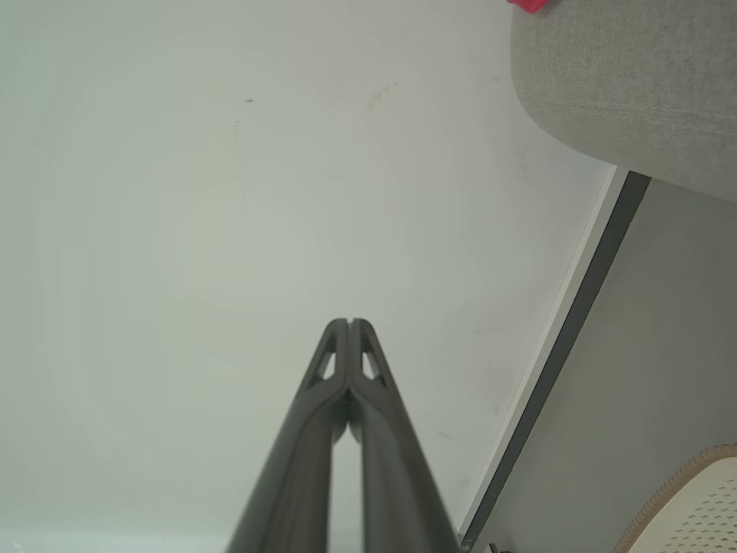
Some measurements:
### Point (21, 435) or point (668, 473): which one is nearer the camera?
Point (668, 473)

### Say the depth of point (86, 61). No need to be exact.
44 centimetres

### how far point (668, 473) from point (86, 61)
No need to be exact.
93 centimetres

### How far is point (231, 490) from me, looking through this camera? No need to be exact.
80 centimetres

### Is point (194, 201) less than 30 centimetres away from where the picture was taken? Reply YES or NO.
NO

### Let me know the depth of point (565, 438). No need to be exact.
71 centimetres

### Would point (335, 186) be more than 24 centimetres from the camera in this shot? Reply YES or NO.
YES

